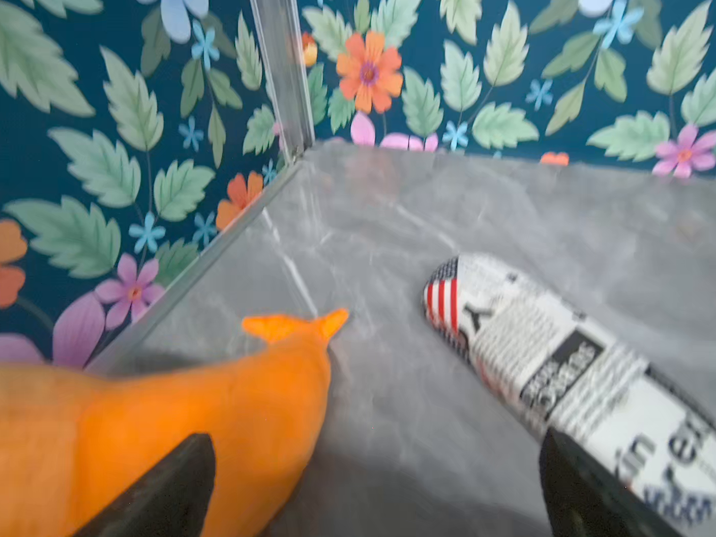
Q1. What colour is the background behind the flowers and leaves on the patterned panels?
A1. Dark blue

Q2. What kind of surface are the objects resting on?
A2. They are resting on a smooth, grey, slightly shiny surface.

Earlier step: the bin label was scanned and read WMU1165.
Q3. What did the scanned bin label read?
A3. WMU1165

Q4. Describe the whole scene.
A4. An orange, soft-looking object with two small points at its tip lies on the left of a grey surface, and a rounded item printed with text and a stars-and-stripes pattern lies on the right. Behind them are panels with a floral and leaf pattern. Dark gripper tips show at the bottom of the view.

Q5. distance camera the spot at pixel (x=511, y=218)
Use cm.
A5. 31.9

